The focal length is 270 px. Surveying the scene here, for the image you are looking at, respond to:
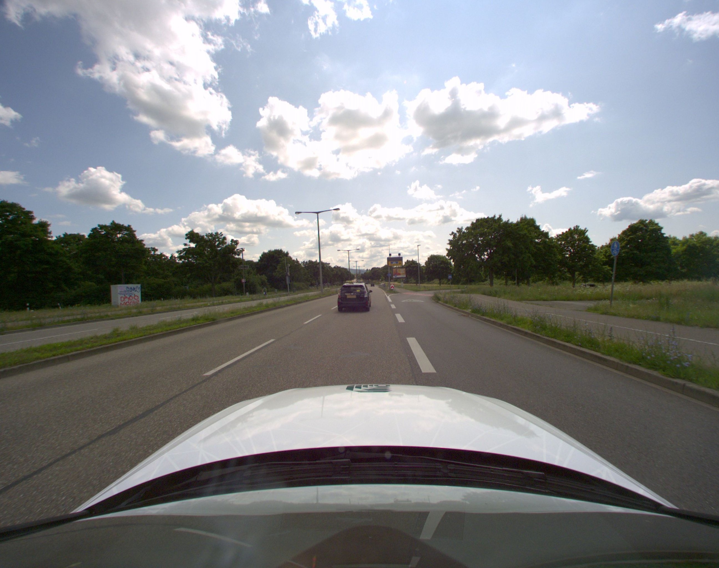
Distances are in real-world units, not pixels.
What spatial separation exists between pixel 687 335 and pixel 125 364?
472 inches

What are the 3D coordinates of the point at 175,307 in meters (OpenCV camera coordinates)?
(-14.48, 1.94, 20.61)

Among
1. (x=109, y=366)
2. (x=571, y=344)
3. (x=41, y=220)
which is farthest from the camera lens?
(x=41, y=220)

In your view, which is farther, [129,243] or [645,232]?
[645,232]

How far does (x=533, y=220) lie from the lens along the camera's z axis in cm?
5022

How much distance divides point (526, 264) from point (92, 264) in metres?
63.4

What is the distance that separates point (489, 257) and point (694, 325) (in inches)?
1744

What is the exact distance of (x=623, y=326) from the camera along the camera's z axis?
7543 millimetres

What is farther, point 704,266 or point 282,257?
point 282,257

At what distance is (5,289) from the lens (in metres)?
34.3

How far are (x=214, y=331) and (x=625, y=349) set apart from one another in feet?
33.8

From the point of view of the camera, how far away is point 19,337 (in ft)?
30.5

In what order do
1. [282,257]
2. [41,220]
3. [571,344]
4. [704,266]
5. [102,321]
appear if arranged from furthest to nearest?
1. [282,257]
2. [704,266]
3. [41,220]
4. [102,321]
5. [571,344]

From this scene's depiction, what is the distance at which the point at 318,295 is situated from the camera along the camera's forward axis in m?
28.4

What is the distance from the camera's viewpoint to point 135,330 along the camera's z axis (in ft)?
25.7

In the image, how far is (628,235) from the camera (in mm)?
50047

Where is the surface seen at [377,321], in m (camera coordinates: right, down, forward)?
(0.51, 1.51, 10.68)

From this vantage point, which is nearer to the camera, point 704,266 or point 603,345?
point 603,345

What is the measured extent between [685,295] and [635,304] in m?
4.21

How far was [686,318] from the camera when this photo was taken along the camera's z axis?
7.60 meters

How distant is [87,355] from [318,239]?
93.1 feet

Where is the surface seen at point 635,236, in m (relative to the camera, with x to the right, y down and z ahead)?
(49.33, -8.19, 48.93)

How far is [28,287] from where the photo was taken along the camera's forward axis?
121ft
